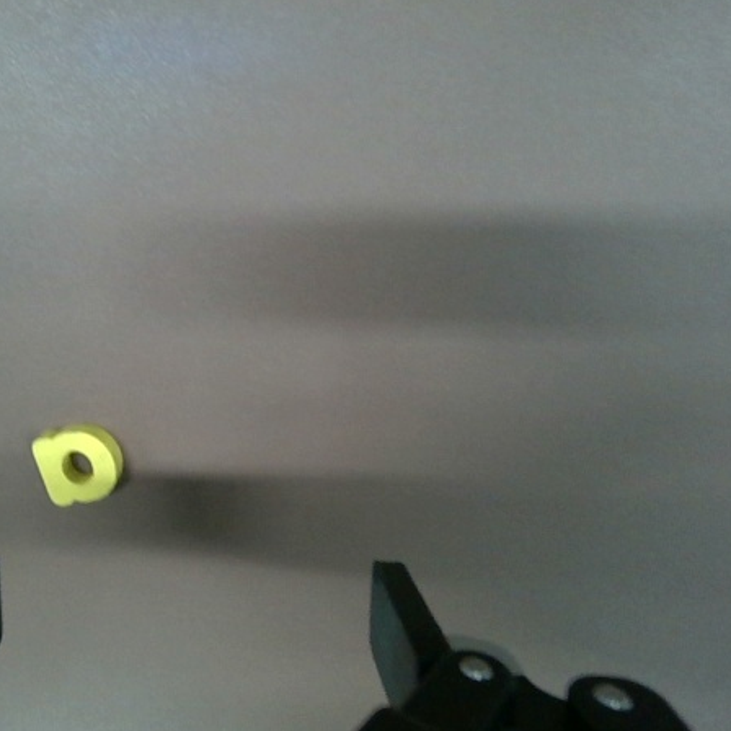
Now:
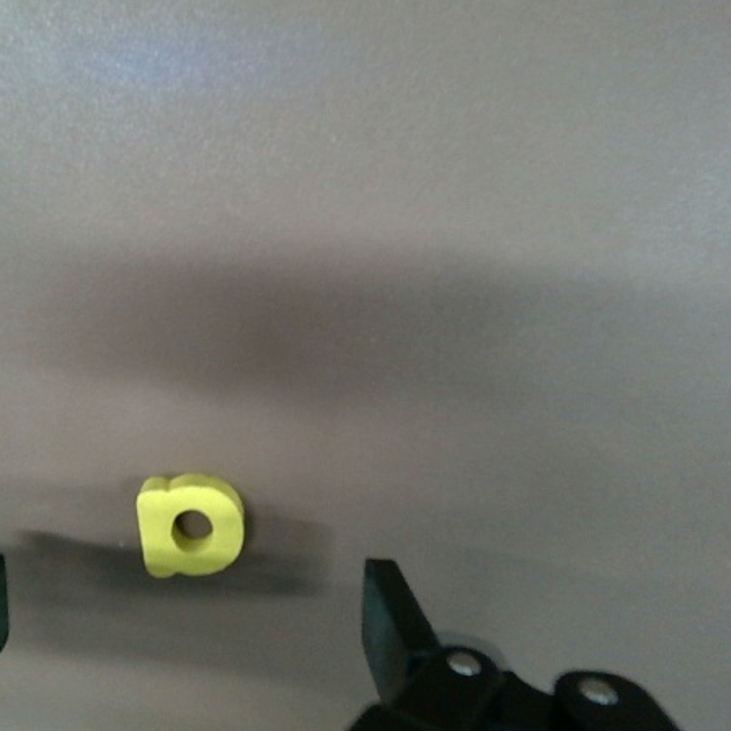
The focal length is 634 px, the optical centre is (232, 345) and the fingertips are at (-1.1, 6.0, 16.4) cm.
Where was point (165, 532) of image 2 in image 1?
[58, 470]
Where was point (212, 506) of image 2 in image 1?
[89, 447]
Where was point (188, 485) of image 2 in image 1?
[69, 432]
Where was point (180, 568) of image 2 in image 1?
[76, 497]
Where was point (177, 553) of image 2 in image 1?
[70, 486]
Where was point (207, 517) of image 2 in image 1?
[87, 456]
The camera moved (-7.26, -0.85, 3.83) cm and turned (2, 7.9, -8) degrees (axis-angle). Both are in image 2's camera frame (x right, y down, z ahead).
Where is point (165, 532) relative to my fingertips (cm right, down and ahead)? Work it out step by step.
Match in image 1: (58, 470)
Lens distortion: small
Without the rotation = (58, 470) rotated by (-2, -7.9, 8) degrees = (-60, 467)
Parallax in x = -60 − 165 = -225 px
Pixels from centre = -60 − 232 = -292 px
Depth = (focal length × move right − pixels from centre × move ahead) / parallax = (634 × (-7.26) − (-292) × 3.83) / (-225) = (-4602.84 − (-1118.36)) / (-225) = -3484.48 / (-225) = 15.5 cm
Right of the camera = (x − centre x) × depth / focal length = (165 − 232) × 15.5 / 634 = -1.6 cm
Down from the camera = (y − centre y) × depth / focal length = (532 − 345) × 15.5 / 634 = 4.6 cm
Offset = (right, down, depth) − fingertips = (-1.6, 4.6, 15.5) − (-1.1, 6.0, 16.4) = (-0.5, -1.4, -0.9) cm
Is that point where the fingertips would close? maybe
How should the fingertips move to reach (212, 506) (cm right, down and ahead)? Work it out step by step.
Match in image 1: (89, 447)
Lens distortion: small
Without the rotation = (89, 447) rotated by (-2, -7.9, 8) degrees = (-23, 446)
Parallax in x = -23 − 212 = -235 px
Pixels from centre = -23 − 232 = -255 px
Depth = (focal length × move right − pixels from centre × move ahead) / parallax = (634 × (-7.26) − (-255) × 3.83) / (-235) = (-4602.84 − (-976.65)) / (-235) = -3626.19 / (-235) = 15.4 cm
Right of the camera = (x − centre x) × depth / focal length = (212 − 232) × 15.4 / 634 = -0.5 cm
Down from the camera = (y − centre y) × depth / focal length = (506 − 345) × 15.4 / 634 = 3.9 cm
Offset = (right, down, depth) − fingertips = (-0.5, 3.9, 15.4) − (-1.1, 6.0, 16.4) = (0.6, -2.1, -1.0) cm
Is that point where the fingertips would close? no
